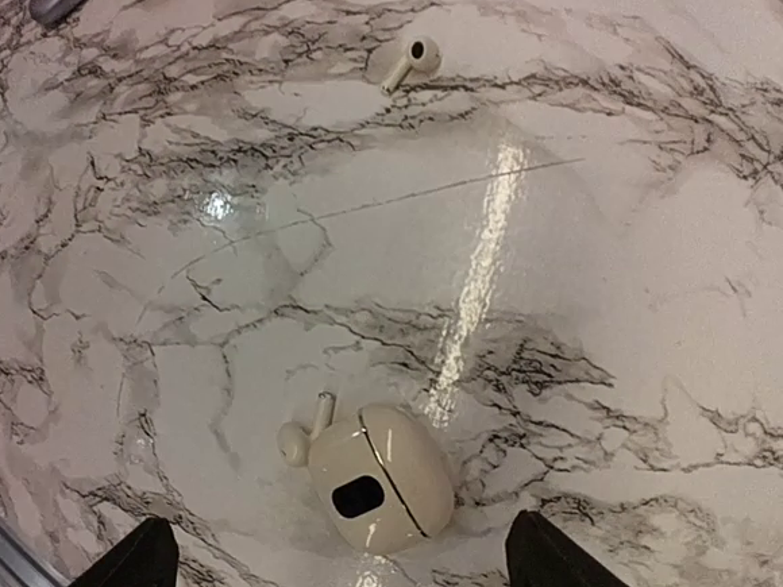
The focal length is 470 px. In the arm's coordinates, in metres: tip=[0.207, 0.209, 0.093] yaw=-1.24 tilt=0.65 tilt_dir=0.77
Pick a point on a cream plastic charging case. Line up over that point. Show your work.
Cream plastic charging case: at (375, 464)
Going straight down, the gripper lands at: (395, 486)
Offset right in the image ≈ -0.007 m
Offset up in the image ≈ 0.008 m
Image right, in the arm's axes = (cos(yaw), sin(yaw)) = (cos(-1.24), sin(-1.24)) = (0.325, -0.946)
Image up, in the arm's axes = (-sin(yaw), cos(yaw)) = (0.946, 0.325)
Move = offset right × image right + offset up × image up = -0.007 × (0.325, -0.946) + 0.008 × (0.946, 0.325) = (0.005, 0.009) m
Target = tip + move = (0.207, 0.209) + (0.005, 0.009) = (0.212, 0.218) m
Length of the move = √(0.005² + 0.009²) = 0.010 m
Lined up before moving (within 0.02 m)? 0.010 < 0.02, so yes
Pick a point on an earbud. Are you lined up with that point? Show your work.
Earbud: at (421, 57)
Going straight down, the gripper lands at: (395, 486)
Offset right in the image ≈ 0.015 m
Offset up in the image ≈ 0.163 m
Image right, in the arm's axes = (cos(yaw), sin(yaw)) = (cos(-1.24), sin(-1.24)) = (0.325, -0.946)
Image up, in the arm's axes = (-sin(yaw), cos(yaw)) = (0.946, 0.325)
Move = offset right × image right + offset up × image up = 0.015 × (0.325, -0.946) + 0.163 × (0.946, 0.325) = (0.159, 0.039) m
Target = tip + move = (0.207, 0.209) + (0.159, 0.039) = (0.366, 0.248) m
Length of the move = √(0.159² + 0.039²) = 0.164 m
Lined up (within 0.02 m)? 0.164 ≥ 0.02, so no
